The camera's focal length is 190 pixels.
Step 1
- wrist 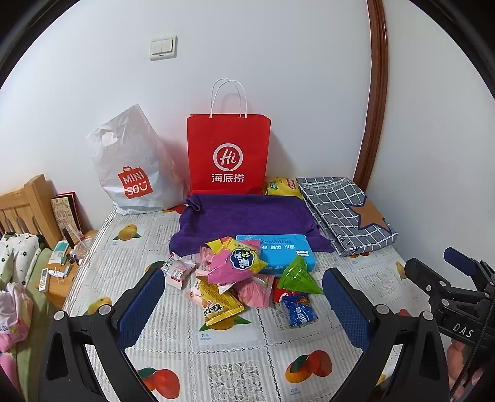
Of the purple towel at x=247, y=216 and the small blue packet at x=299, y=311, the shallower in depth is the small blue packet.
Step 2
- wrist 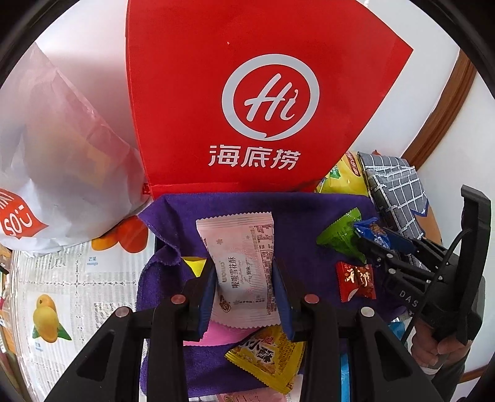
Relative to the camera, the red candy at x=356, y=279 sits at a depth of 206 mm.
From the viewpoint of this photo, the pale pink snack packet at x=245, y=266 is 111 mm away.
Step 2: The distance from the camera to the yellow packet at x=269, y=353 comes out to 127 mm.
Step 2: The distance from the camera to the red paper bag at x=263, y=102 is 133 mm.
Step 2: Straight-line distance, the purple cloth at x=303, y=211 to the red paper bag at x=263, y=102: 166 mm.
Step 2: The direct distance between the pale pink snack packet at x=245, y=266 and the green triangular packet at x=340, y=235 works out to 169 mm.
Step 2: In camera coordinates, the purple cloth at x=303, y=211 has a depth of 259 mm.
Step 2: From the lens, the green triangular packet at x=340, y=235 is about 224 mm away.
